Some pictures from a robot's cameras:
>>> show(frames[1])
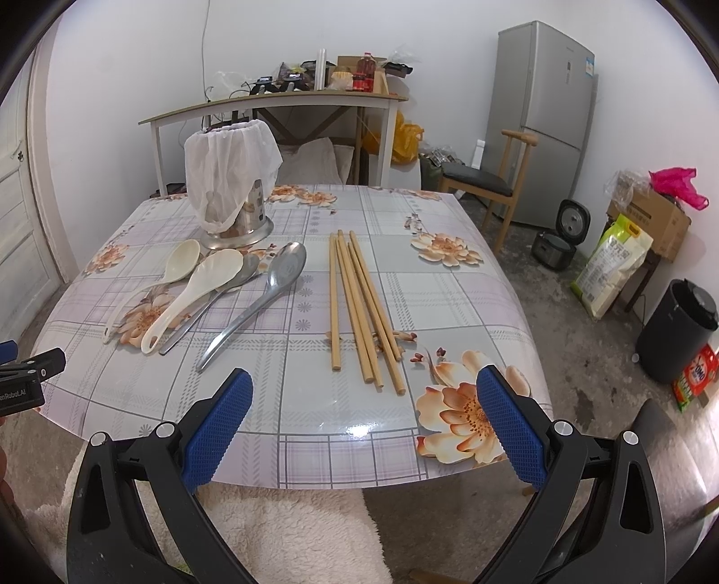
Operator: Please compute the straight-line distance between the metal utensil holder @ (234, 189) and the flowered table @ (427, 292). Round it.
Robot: 0.27 meters
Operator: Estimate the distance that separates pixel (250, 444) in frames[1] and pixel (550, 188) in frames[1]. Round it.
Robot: 2.26 meters
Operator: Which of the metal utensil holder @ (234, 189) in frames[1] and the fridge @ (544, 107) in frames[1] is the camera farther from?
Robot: the fridge
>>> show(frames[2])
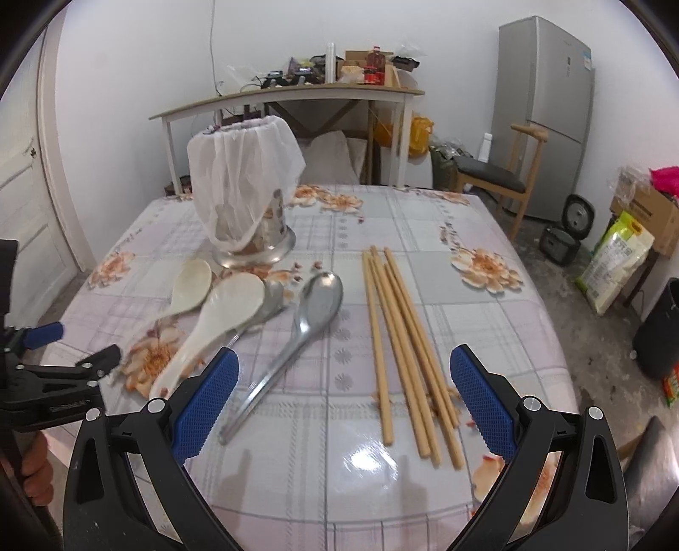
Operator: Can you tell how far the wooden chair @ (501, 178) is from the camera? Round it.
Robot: 0.96 meters
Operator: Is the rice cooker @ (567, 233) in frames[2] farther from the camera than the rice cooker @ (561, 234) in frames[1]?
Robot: no
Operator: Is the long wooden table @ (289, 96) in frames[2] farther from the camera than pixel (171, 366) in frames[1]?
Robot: yes
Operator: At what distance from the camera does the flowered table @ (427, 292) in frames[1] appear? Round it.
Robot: 0.31 meters
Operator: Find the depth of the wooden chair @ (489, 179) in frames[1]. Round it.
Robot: 1.15 meters
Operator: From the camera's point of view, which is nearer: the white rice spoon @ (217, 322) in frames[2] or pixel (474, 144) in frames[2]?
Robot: the white rice spoon @ (217, 322) in frames[2]
